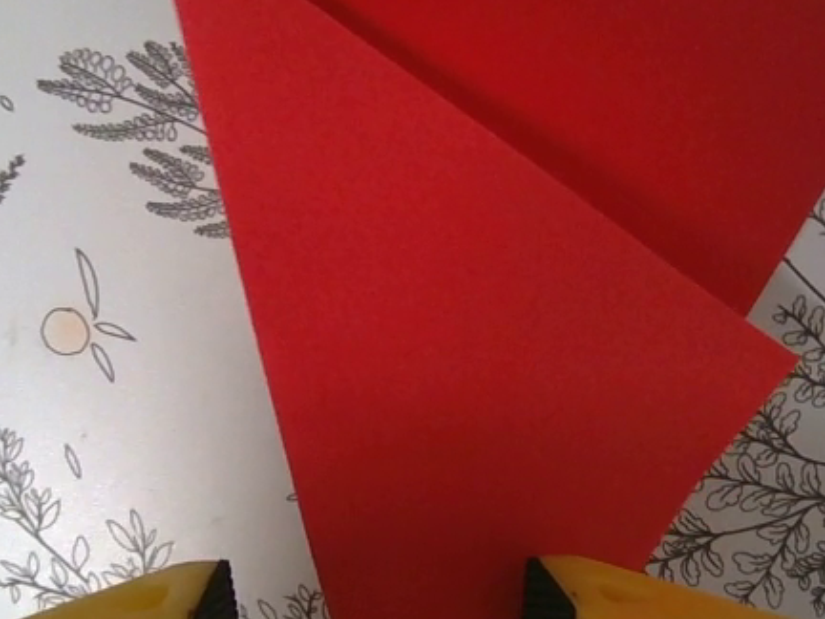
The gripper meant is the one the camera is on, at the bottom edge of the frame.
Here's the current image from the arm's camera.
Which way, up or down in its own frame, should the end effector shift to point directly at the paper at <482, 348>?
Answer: up
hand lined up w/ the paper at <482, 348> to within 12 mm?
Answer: no
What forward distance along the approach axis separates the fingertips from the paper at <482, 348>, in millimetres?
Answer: 24 mm
